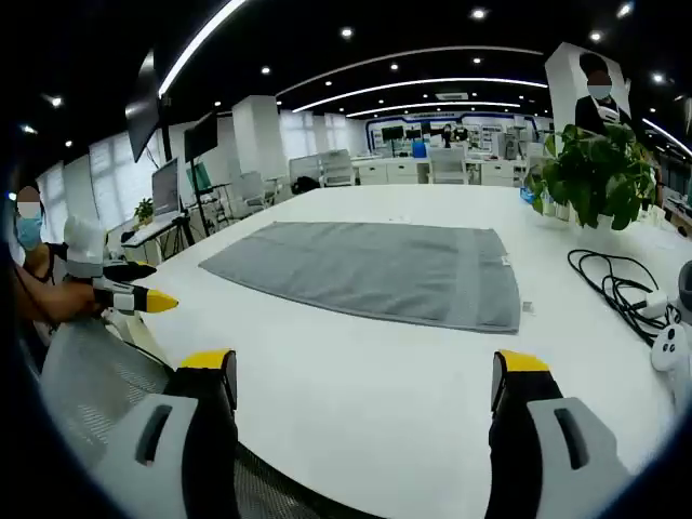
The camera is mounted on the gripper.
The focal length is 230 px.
[request] Now determine: the table at 378,400 or the surface at 372,145, which is farther from the camera?
[reply] the surface at 372,145
[request] Find the depth of the surface at 378,120. (in cm)
[reply] 600 cm
[request] Which one's nearer, the surface at 318,159 or the surface at 378,121?
[reply] the surface at 318,159
